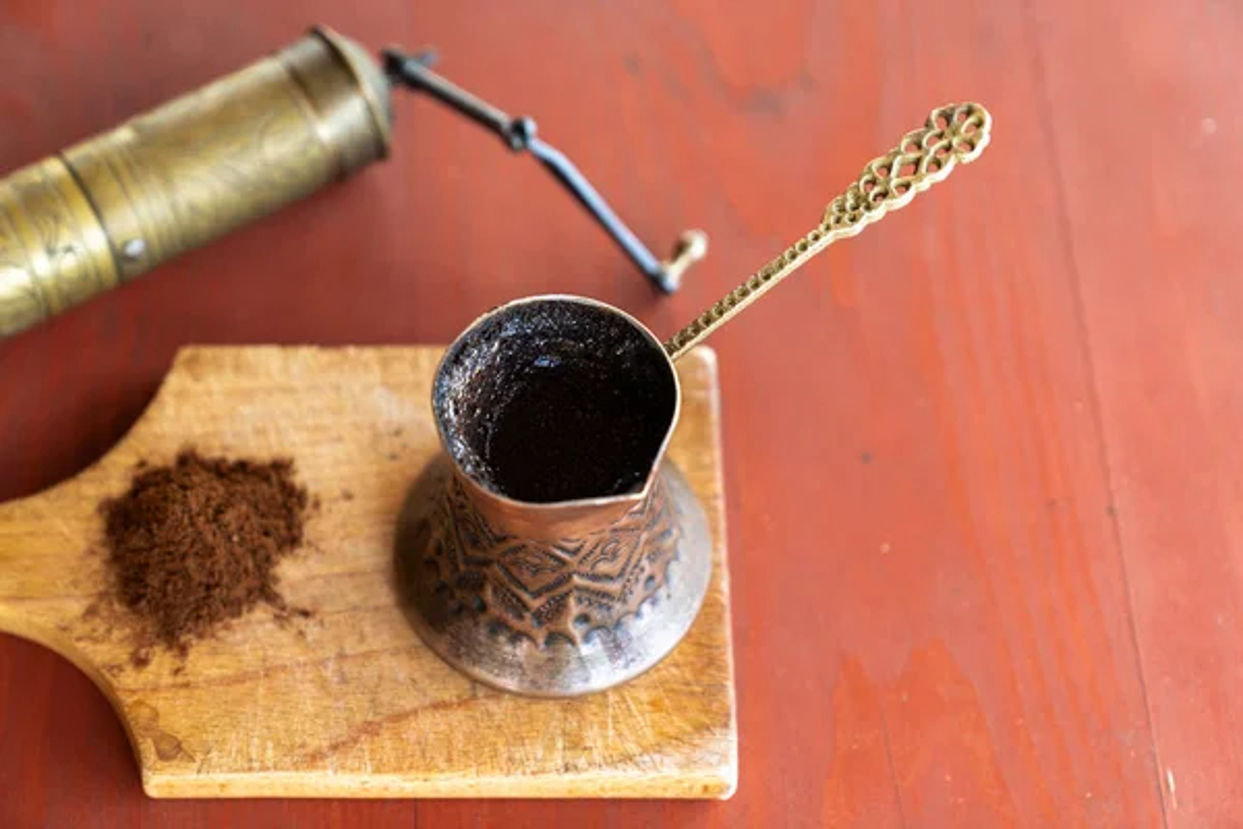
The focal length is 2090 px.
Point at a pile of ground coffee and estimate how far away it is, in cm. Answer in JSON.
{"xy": [201, 544], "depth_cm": 58.2}
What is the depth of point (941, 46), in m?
0.743
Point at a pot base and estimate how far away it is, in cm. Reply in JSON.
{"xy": [552, 589], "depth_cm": 55.4}
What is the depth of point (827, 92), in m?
0.729
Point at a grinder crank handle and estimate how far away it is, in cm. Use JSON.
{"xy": [554, 162], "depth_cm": 64.7}
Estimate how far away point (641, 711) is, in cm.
57.5
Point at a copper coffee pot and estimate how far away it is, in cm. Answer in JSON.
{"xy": [593, 465], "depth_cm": 56.2}
